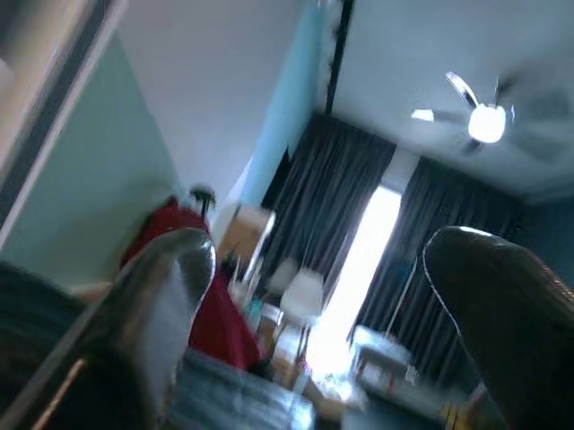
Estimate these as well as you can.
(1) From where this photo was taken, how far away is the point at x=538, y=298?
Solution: Approximately 6.6 centimetres.
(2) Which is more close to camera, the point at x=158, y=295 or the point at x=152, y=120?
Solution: The point at x=158, y=295, I think.
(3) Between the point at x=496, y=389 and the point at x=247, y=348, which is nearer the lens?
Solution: Should be the point at x=496, y=389.
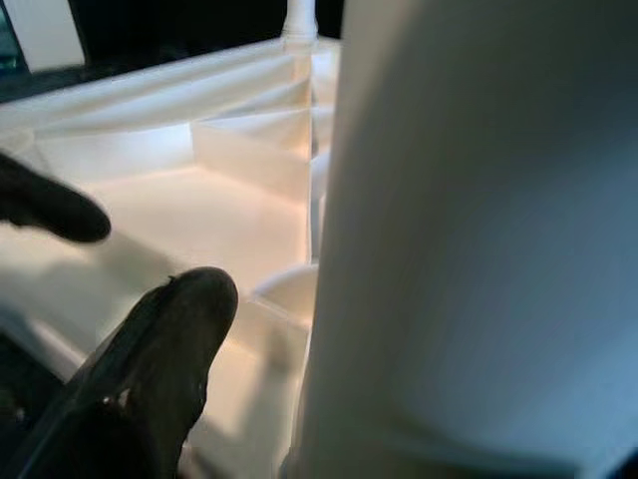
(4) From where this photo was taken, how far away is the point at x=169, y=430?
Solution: Approximately 6.5 centimetres.
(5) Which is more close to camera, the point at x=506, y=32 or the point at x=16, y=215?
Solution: The point at x=506, y=32, I think.
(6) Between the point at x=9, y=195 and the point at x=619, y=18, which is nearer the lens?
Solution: Should be the point at x=619, y=18.
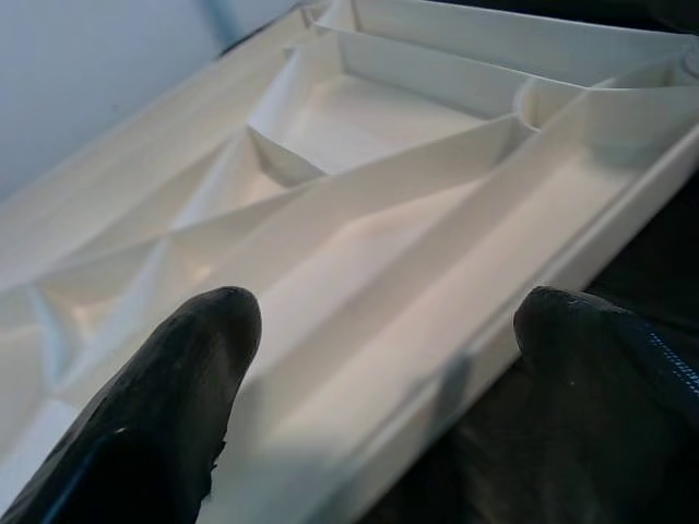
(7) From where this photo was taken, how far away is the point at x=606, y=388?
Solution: Approximately 7.4 centimetres.
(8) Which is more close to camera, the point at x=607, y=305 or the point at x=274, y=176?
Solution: The point at x=607, y=305, I think.
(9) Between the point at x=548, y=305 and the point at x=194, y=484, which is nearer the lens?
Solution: Should be the point at x=194, y=484.
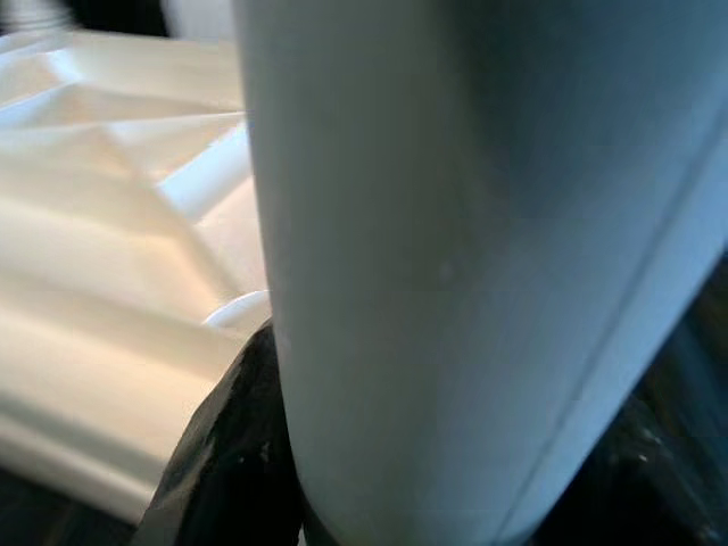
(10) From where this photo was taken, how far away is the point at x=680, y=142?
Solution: Approximately 4.7 centimetres.
